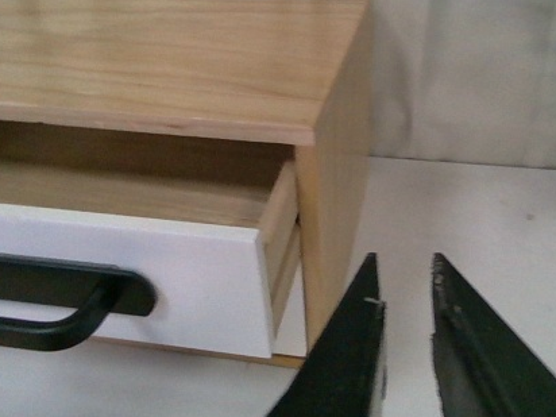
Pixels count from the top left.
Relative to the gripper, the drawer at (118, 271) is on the left.
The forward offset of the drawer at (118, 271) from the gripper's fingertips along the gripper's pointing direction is 0.108 m.
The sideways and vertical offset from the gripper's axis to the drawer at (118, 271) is 0.115 m left and 0.105 m down.
